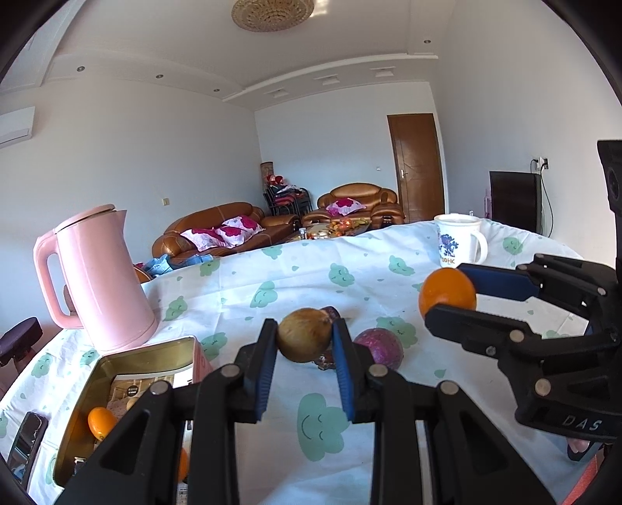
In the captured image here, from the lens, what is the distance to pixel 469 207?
2.839m

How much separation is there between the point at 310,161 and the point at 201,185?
2.136 meters

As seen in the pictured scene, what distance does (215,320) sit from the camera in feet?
1.158

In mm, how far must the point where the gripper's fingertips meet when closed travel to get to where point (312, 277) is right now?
313

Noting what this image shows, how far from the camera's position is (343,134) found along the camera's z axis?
3.860 meters

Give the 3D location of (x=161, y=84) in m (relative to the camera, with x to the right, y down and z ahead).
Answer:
(-1.938, -2.465, 2.079)

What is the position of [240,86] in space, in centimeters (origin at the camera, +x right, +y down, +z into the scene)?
(-106.3, -296.9, 300.4)

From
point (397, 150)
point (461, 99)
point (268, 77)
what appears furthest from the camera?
point (397, 150)

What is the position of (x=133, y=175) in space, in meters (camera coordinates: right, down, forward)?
(-1.936, -1.019, 2.035)

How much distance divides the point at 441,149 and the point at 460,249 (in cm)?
429.3

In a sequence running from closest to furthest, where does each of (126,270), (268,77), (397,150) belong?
(126,270)
(268,77)
(397,150)

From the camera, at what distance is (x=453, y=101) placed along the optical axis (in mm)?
2389

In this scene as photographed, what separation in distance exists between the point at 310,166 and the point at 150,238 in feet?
10.293

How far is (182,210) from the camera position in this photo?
9.075ft

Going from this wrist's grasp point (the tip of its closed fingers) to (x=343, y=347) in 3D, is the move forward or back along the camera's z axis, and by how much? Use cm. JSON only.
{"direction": "back", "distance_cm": 3.8}

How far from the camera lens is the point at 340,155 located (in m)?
4.013

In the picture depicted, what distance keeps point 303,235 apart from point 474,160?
260.4 cm

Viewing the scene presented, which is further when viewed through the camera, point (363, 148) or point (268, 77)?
point (363, 148)

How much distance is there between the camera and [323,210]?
3652 millimetres

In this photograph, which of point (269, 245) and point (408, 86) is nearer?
point (269, 245)

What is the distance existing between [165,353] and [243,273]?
9.29 inches

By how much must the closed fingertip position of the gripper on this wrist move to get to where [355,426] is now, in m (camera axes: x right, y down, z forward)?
(0.041, 0.095, 0.026)

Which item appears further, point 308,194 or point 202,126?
point 308,194

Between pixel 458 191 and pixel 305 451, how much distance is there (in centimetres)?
416.3

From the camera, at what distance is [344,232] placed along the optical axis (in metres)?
2.112

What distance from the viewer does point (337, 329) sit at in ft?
0.350

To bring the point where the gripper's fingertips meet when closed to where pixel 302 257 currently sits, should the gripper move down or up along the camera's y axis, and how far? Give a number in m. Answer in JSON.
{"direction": "up", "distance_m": 0.051}
